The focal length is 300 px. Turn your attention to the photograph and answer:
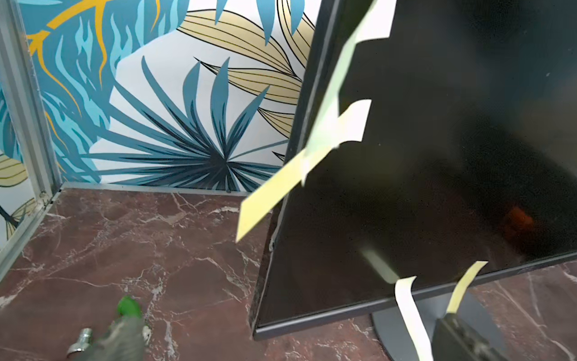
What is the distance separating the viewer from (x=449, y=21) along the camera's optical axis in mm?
112

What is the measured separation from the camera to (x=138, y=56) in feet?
1.535

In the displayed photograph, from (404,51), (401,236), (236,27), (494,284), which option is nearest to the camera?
(404,51)

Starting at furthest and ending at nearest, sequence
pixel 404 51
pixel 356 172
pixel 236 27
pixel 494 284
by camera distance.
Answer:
pixel 494 284 > pixel 236 27 > pixel 356 172 > pixel 404 51

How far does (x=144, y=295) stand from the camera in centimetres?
42.3

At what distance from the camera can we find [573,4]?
0.409 ft

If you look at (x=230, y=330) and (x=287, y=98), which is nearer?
(x=230, y=330)

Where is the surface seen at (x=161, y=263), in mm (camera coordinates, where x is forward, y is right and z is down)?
(464, -190, 114)

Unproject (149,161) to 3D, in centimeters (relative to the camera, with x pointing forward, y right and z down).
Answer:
(57.6, -26.6, -3.6)

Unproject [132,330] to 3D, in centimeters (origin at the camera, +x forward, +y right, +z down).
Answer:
(9.2, -4.6, 4.1)

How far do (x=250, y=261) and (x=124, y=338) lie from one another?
0.416 metres

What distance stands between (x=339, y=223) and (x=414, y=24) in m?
0.104

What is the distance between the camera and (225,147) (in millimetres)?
582

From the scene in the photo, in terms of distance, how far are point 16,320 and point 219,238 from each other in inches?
10.29

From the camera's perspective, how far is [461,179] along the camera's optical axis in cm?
18.5

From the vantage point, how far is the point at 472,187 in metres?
0.194

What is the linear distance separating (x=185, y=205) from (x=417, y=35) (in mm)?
518

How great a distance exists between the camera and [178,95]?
0.513 metres

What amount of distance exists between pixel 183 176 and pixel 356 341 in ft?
1.339

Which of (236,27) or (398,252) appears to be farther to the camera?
(236,27)

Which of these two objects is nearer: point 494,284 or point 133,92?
point 133,92

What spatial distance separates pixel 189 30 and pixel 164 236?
1.020 ft

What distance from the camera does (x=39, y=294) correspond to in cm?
39.8
